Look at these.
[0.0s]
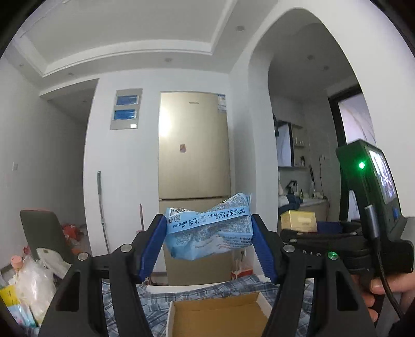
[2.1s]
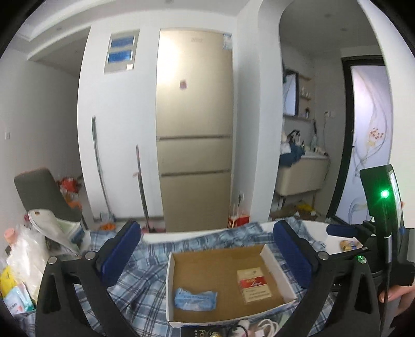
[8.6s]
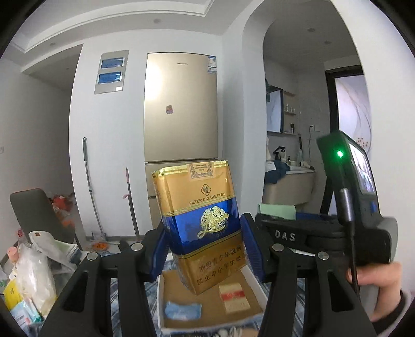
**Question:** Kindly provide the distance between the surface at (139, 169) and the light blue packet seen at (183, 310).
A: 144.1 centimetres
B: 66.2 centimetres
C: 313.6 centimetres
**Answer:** A

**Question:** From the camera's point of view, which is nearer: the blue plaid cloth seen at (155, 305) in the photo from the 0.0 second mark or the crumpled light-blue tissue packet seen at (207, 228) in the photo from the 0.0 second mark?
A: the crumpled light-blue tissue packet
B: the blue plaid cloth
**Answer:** A

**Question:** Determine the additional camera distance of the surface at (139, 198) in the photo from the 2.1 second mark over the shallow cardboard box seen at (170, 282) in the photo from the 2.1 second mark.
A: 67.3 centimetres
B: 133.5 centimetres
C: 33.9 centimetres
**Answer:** B

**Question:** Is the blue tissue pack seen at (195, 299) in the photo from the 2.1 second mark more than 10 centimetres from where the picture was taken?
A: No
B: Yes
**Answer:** B

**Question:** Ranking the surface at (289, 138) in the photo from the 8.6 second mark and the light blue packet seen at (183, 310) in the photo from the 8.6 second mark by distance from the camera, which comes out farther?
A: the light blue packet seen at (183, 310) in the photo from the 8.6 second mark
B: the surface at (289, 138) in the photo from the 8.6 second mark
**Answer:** B

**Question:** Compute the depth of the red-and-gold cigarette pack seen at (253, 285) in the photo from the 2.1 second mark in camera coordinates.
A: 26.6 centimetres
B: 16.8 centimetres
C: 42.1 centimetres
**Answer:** A

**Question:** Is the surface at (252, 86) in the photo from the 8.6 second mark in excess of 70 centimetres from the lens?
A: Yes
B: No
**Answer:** A

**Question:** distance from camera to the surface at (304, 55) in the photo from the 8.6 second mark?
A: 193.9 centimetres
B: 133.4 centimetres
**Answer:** B

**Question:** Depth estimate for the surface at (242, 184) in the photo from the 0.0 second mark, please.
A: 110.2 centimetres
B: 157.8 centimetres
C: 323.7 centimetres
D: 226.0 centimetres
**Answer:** B

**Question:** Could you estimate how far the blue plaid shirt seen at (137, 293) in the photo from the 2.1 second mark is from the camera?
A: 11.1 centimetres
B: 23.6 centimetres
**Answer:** B

